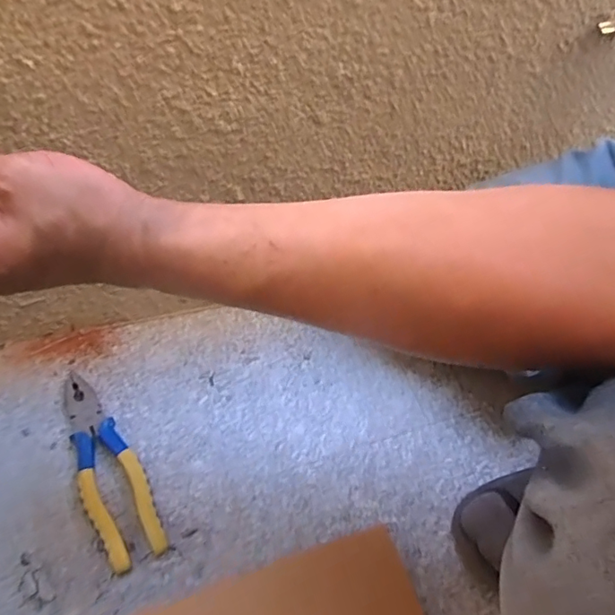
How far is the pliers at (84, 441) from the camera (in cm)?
46.3
